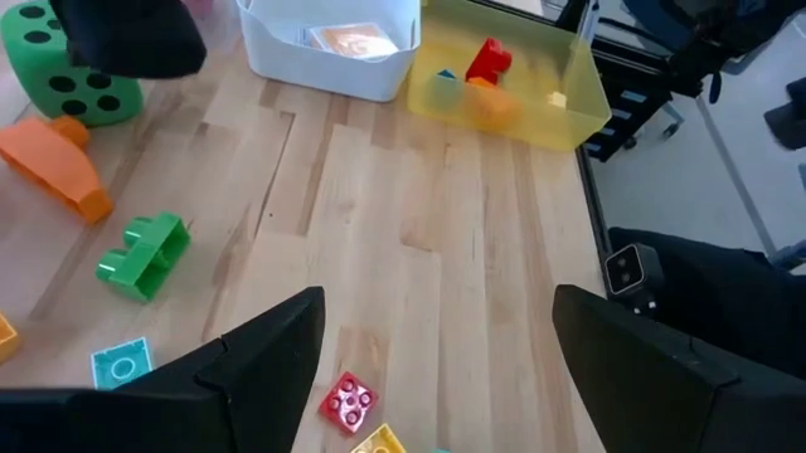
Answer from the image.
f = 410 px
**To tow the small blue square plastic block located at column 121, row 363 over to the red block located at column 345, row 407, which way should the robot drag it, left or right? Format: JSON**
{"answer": "right"}

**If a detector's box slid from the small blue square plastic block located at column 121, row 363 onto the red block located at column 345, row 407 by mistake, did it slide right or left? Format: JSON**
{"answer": "right"}

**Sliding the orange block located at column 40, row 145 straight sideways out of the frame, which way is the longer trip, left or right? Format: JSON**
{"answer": "right"}

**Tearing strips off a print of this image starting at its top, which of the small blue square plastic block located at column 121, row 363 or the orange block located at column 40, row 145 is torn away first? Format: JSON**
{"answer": "the orange block"}

